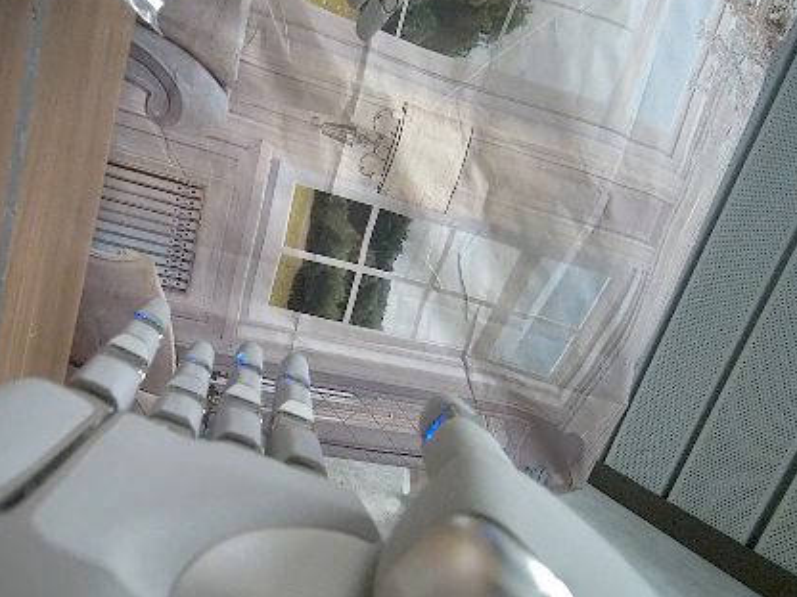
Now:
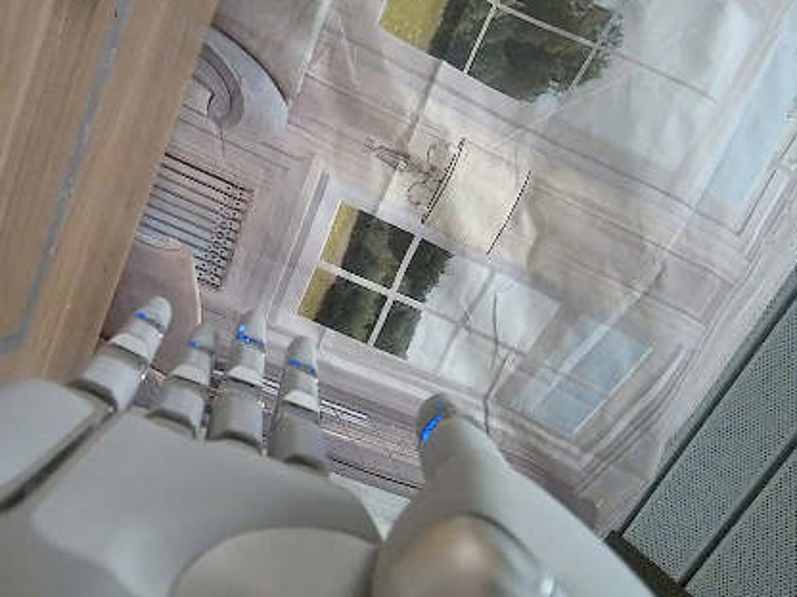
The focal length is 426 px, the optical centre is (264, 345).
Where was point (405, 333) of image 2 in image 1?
[378, 305]
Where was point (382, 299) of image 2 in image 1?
[350, 275]
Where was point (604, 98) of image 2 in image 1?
[532, 43]
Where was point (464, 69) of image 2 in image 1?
[396, 34]
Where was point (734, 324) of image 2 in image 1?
[679, 241]
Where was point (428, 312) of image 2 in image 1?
[396, 281]
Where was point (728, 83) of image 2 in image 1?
[642, 12]
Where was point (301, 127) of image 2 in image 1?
[244, 114]
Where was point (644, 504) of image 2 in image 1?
[621, 425]
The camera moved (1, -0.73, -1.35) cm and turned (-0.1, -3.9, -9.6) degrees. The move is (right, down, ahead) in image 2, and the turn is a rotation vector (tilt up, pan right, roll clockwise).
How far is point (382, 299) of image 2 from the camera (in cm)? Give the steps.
Match in image 1: (350, 275)
Lens distortion: small
Without the rotation = (350, 275) rotated by (0.1, 3.9, 9.6) degrees = (391, 291)
Shift in x = 391 - 382 = 9 px, too small to triangulate
Depth ≈ 64.6 cm
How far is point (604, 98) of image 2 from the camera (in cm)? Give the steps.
Match in image 1: (532, 43)
Lens distortion: small, but non-square pixels can throw off triangulation
Depth ≈ 52.9 cm
